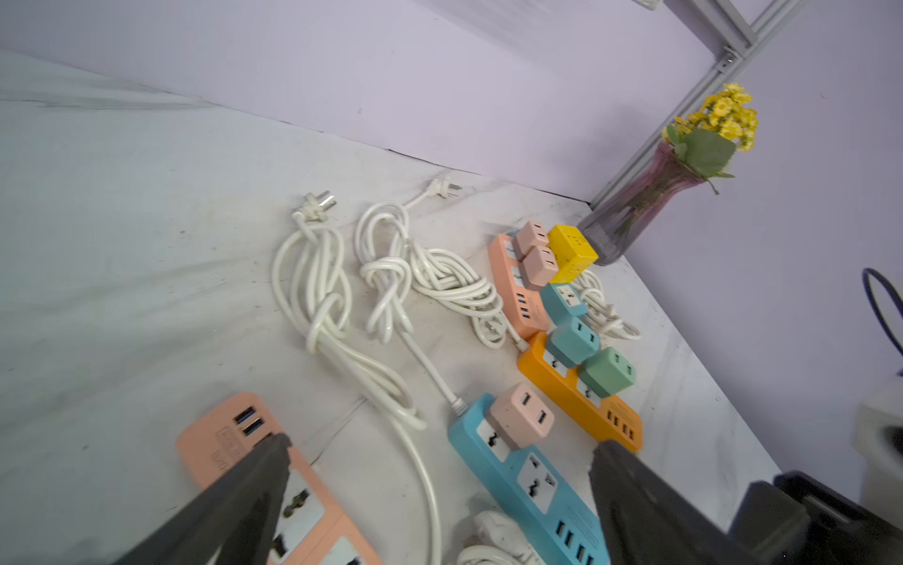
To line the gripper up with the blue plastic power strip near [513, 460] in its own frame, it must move 17.9 cm down.
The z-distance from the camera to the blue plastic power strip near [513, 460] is 28.6 cm.
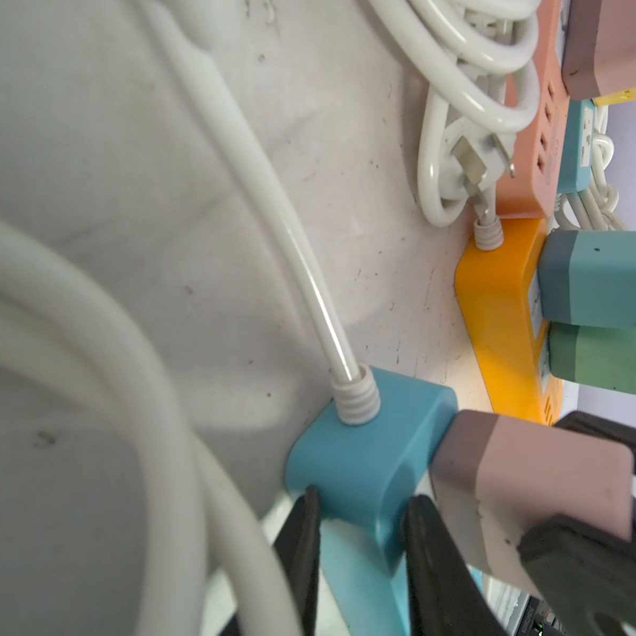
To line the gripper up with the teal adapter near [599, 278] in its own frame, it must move 2.8 cm up.
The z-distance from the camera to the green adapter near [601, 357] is 19.4 cm.
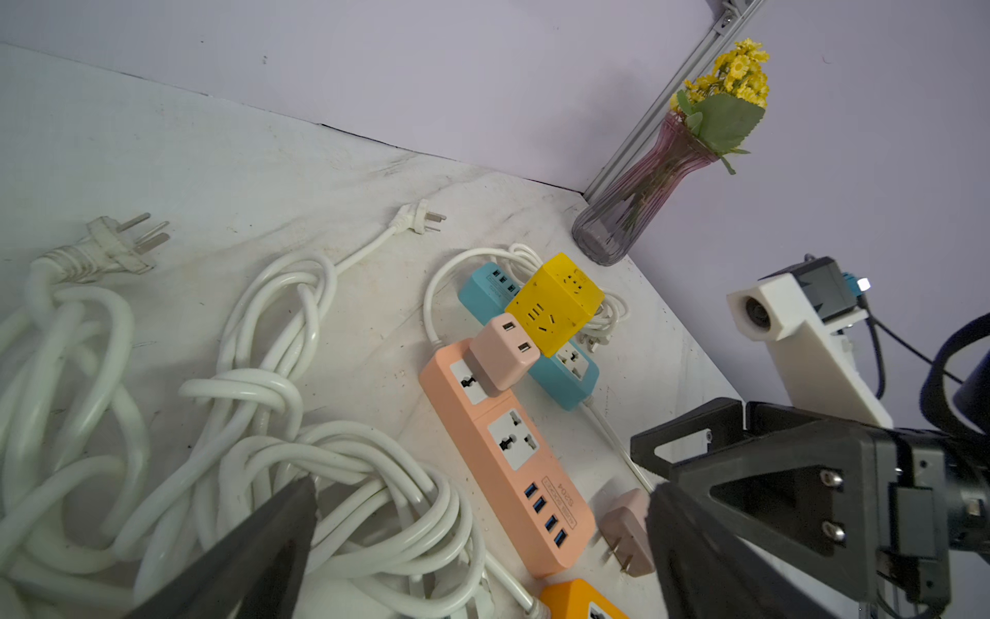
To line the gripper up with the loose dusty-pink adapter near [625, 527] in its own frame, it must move 17.3 cm down.
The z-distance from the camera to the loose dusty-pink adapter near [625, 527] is 26.4 cm.
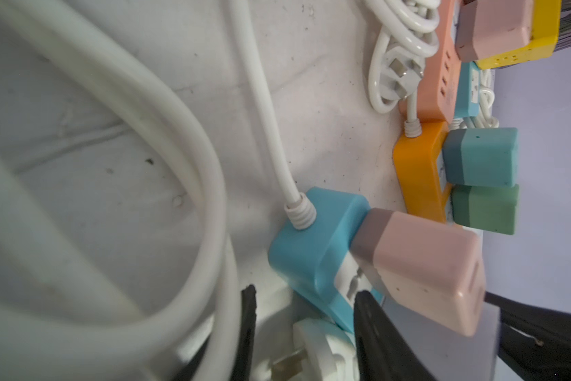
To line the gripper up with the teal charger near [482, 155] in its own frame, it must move 1.9 cm up.
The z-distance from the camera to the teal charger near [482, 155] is 17.8 cm.
